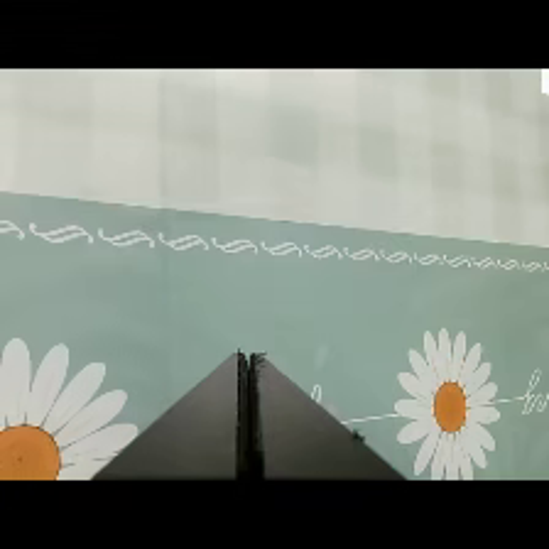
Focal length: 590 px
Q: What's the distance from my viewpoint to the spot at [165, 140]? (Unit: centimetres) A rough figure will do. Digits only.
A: 35
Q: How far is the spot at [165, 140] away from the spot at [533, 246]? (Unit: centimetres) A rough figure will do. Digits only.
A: 37
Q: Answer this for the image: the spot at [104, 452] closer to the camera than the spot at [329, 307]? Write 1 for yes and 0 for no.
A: 1
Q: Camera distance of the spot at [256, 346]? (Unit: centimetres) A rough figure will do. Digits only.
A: 37
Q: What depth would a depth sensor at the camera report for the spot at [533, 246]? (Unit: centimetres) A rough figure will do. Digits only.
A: 54
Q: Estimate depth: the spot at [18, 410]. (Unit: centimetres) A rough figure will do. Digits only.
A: 29
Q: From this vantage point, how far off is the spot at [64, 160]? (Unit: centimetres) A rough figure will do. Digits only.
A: 31
